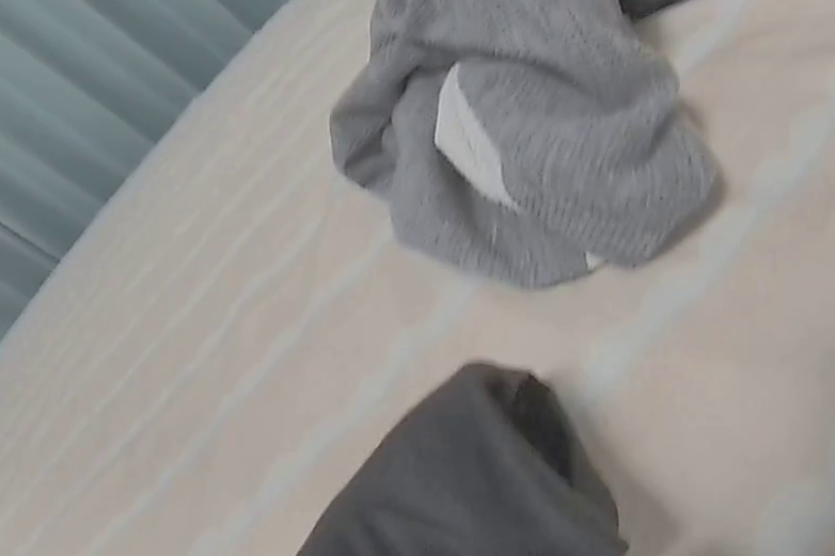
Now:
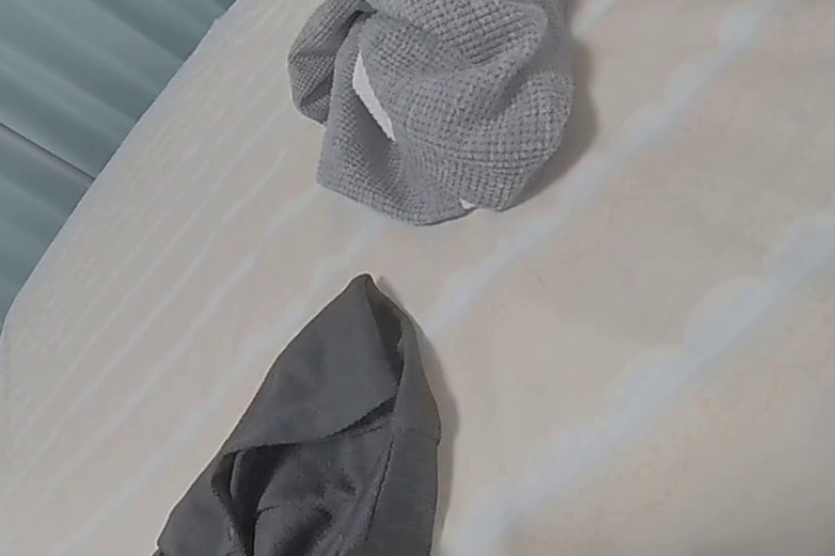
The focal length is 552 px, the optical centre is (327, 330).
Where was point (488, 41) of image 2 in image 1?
[631, 83]
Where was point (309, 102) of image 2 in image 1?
[354, 164]
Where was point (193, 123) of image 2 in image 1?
[186, 198]
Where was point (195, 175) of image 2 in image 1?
[199, 249]
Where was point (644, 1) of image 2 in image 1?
[738, 56]
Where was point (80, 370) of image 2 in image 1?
[67, 464]
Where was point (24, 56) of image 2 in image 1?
out of view
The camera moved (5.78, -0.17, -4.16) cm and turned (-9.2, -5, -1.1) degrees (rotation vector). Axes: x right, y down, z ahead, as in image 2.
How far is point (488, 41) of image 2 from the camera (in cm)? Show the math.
Match in image 1: (631, 83)
Lens distortion: too large to triangulate
Depth ≈ 17.7 cm
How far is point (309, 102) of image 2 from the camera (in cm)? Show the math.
Match in image 1: (354, 164)
Lens distortion: too large to triangulate
Depth ≈ 33.6 cm
